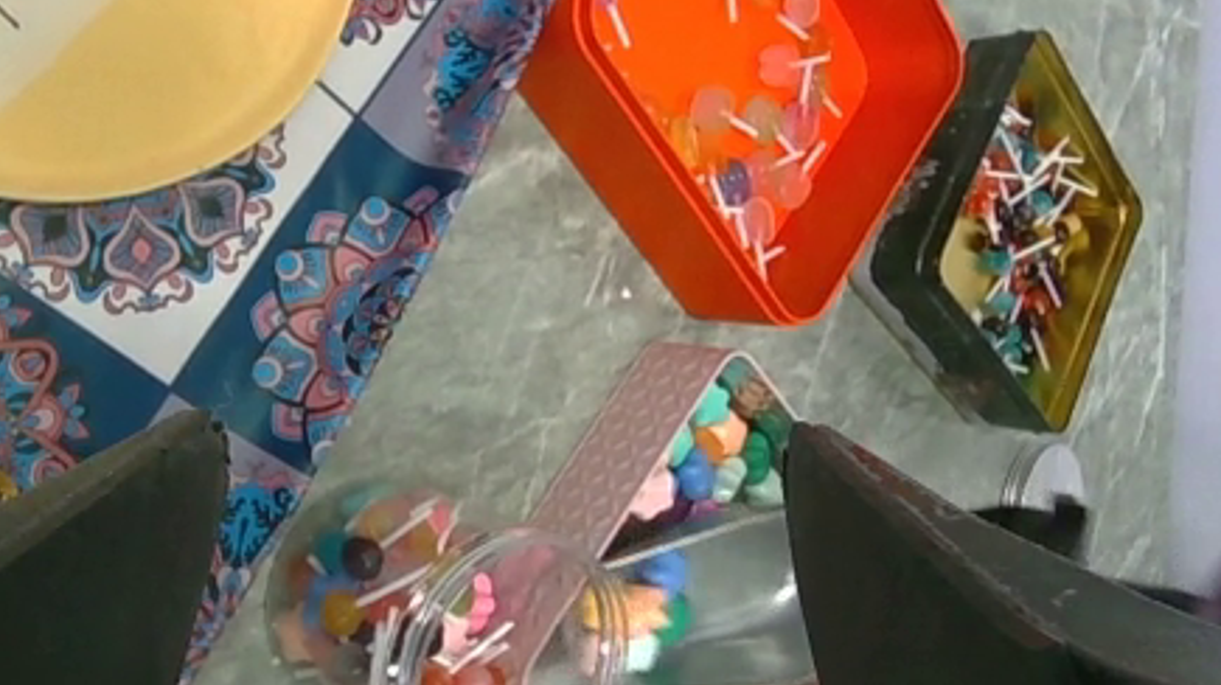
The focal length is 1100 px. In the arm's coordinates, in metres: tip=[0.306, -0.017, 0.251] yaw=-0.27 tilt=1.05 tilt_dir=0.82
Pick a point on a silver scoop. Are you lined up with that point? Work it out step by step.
Silver scoop: pixel (748, 638)
Spot straight below the gripper: (49, 365)
Gap right in the image ≈ 0.289 m
Gap up in the image ≈ -0.129 m
Image right, in the arm's axes = (cos(yaw), sin(yaw)) = (cos(-0.27), sin(-0.27)) = (0.964, -0.267)
Image up, in the arm's axes = (-sin(yaw), cos(yaw)) = (0.267, 0.964)
Move = gap right × image right + gap up × image up = 0.289 × (0.964, -0.267) + (-0.129) × (0.267, 0.964) = (0.244, -0.202) m
New position = tip + move = (0.306, -0.017) + (0.244, -0.202) = (0.550, -0.219) m
Distance to move = √(0.244² + (-0.202)²) = 0.317 m
Lined up (within 0.02 m)? 0.317 ≥ 0.02, so no
